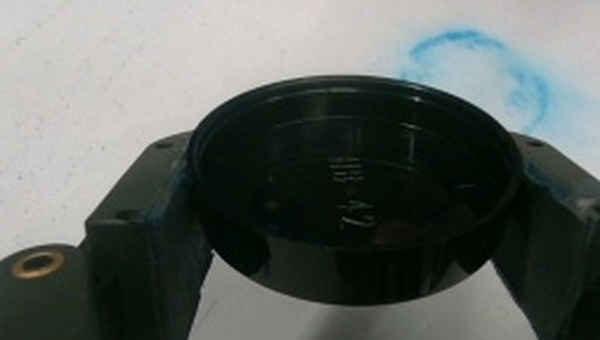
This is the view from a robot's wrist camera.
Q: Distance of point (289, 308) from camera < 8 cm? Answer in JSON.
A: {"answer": false}
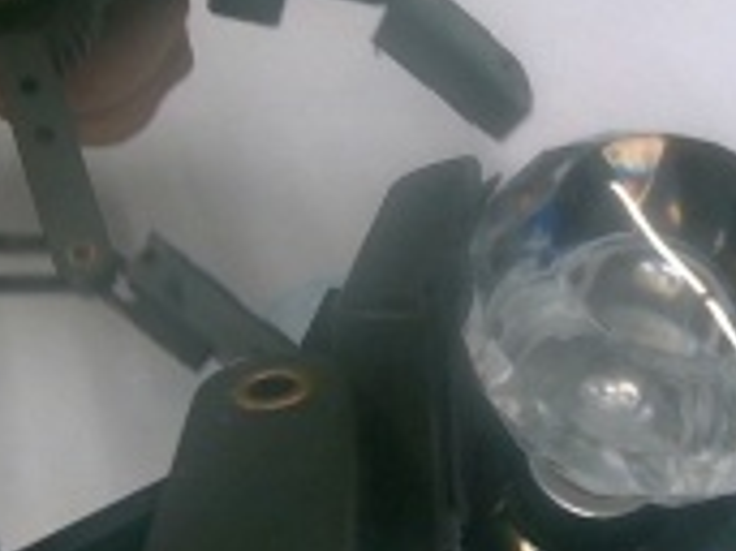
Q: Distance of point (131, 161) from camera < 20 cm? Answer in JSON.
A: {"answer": false}
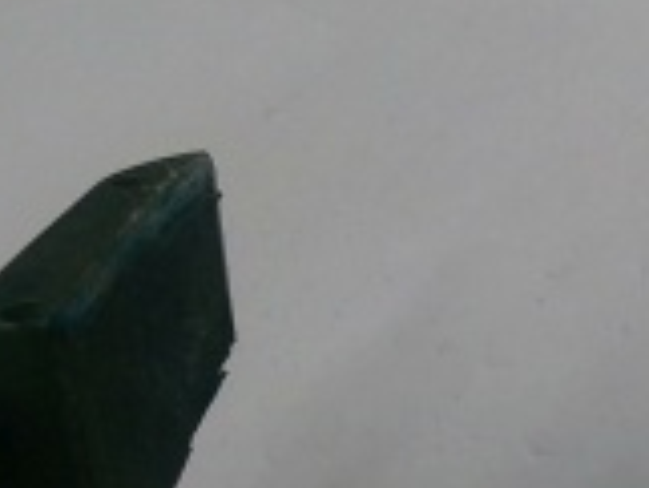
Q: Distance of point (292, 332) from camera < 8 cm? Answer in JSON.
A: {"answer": false}
